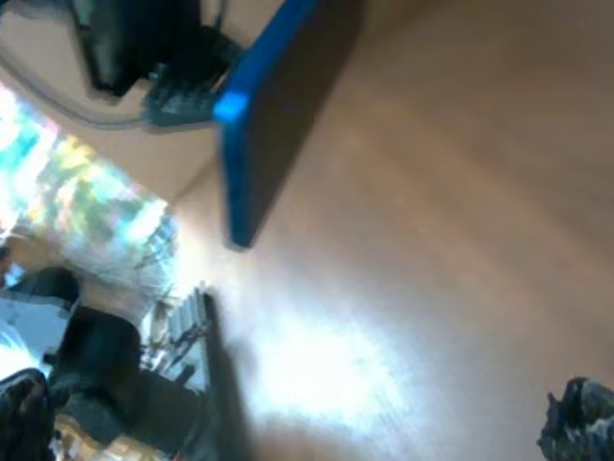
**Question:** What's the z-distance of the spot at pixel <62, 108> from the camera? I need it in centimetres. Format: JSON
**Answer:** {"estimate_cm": 84.9}

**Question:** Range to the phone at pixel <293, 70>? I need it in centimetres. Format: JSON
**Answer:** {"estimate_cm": 17.8}

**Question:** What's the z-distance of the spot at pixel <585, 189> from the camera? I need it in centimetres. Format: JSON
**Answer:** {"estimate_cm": 35.4}

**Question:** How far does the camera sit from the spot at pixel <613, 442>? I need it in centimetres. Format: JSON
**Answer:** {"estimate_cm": 7.9}

